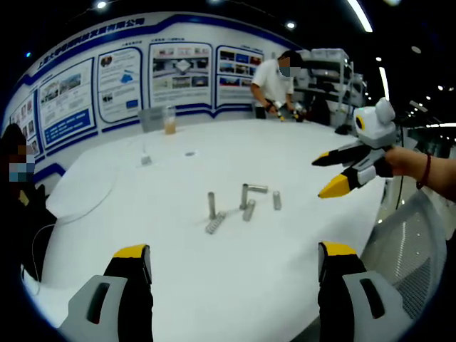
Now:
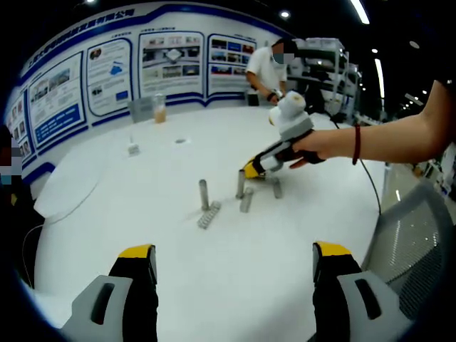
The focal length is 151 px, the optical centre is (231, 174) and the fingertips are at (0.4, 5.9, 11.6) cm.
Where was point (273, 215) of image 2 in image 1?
[274, 225]
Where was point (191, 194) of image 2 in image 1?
[199, 204]
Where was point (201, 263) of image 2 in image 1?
[207, 264]
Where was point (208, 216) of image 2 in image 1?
[214, 223]
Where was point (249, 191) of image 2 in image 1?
[252, 202]
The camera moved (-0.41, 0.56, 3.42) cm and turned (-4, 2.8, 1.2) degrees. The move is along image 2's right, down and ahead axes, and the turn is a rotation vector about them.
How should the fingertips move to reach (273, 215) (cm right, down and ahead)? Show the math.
Same point in image 1: (274, 225)
Lens distortion: small
With the camera's turn undone = (274, 225) rotated by (4, -2.8, -1.2) degrees = (266, 212)
Parallax in x = 266 - 273 = -7 px, too small to triangulate
Estimated depth ~ 24.5 cm
Right of the camera ~ 7.2 cm
Down from the camera ~ 7.0 cm
Offset = (right, down, depth) - fingertips = (7.2, 7.0, 24.5) - (0.4, 5.9, 11.6) = (6.8, 1.1, 12.9) cm
Would the fingertips close on that exact spot? no
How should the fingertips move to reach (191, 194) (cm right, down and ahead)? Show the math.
Same point in image 1: (199, 204)
Lens distortion: small
With the camera's turn undone = (199, 204) rotated by (4, -2.8, -1.2) degrees = (192, 194)
Parallax in x = 192 - 191 = 1 px, too small to triangulate
Estimated depth ~ 28.3 cm
Right of the camera ~ -7.8 cm
Down from the camera ~ 3.9 cm
Offset = (right, down, depth) - fingertips = (-7.8, 3.9, 28.3) - (0.4, 5.9, 11.6) = (-8.2, -2.0, 16.7) cm
Would the fingertips close on that exact spot? no
